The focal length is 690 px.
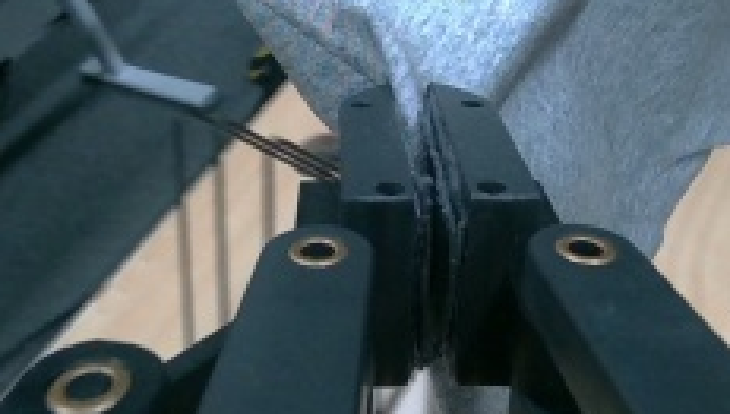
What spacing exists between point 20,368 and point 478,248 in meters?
1.435

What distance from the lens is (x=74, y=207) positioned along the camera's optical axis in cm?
158.6

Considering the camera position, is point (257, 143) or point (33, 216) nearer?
point (257, 143)

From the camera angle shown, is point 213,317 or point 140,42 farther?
point 140,42

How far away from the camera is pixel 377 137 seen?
0.100 meters

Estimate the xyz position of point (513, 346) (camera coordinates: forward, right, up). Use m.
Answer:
(0.087, 0.019, -0.017)

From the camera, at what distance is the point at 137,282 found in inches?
19.99

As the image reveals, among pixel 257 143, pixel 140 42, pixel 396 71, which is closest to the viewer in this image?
pixel 396 71

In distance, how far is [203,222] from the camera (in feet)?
1.749

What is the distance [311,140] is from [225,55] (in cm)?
137.5

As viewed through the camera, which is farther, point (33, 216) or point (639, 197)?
point (33, 216)

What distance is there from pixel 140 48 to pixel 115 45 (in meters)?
0.103

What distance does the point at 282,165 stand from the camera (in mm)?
555

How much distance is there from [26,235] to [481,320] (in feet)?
5.461

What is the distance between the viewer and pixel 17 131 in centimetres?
184.9

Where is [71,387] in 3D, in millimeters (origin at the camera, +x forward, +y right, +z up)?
(62, -26, -16)

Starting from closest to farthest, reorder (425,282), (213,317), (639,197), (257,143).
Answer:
1. (425,282)
2. (639,197)
3. (213,317)
4. (257,143)

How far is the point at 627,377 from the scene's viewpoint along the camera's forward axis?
59 millimetres

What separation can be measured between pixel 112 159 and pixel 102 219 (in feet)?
0.651

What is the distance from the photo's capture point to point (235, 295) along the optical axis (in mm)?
479

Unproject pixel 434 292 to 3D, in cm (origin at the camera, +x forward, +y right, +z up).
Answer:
(9.7, 1.0, -1.2)

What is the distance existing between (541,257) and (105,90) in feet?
6.492

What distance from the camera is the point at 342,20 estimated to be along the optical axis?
126 mm
